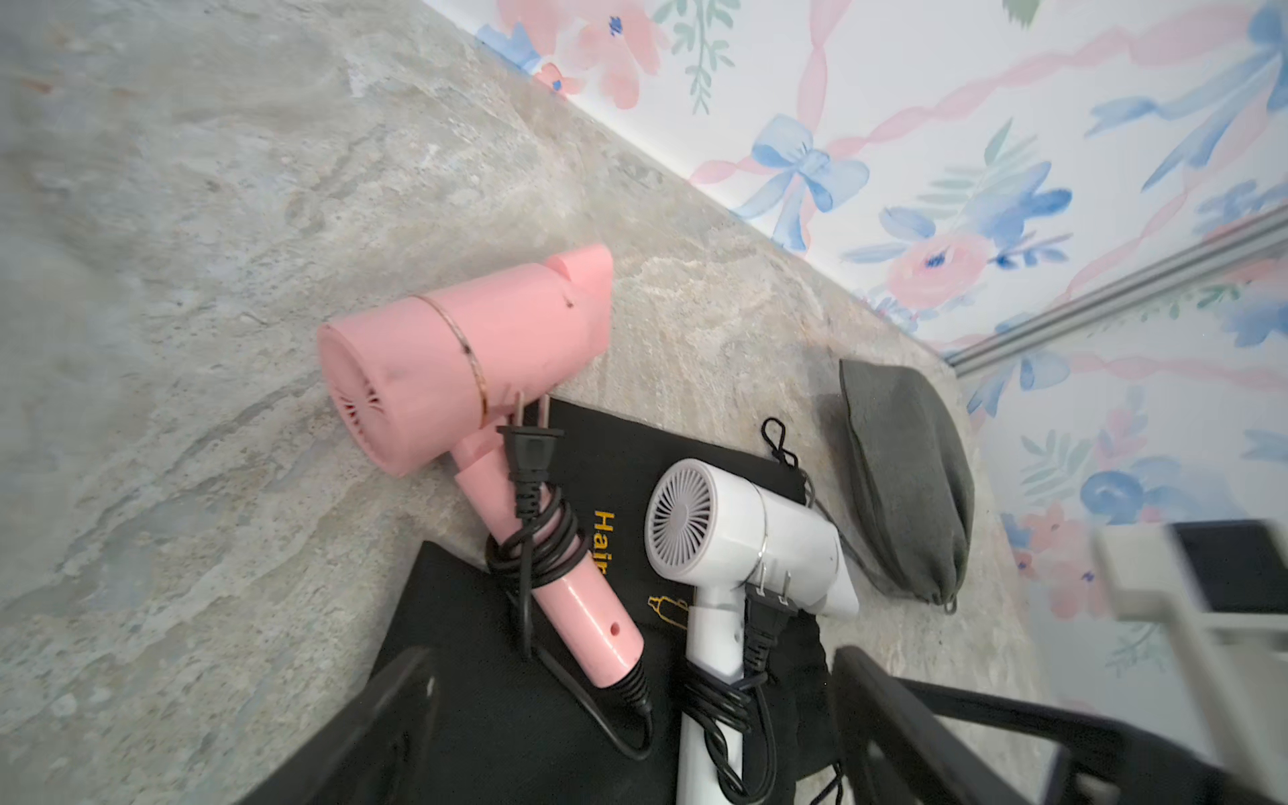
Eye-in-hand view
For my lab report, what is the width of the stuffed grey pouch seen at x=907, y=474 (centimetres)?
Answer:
I'd estimate 12.5 centimetres.
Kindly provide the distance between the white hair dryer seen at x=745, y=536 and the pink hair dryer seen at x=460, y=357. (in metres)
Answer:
roughly 0.171 metres
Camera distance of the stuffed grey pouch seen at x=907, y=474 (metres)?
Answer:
It's about 0.416 metres away.
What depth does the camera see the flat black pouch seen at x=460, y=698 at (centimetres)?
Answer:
I'd estimate 19.9 centimetres.
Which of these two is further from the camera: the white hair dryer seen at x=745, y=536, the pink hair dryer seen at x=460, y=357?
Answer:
The white hair dryer is deeper.
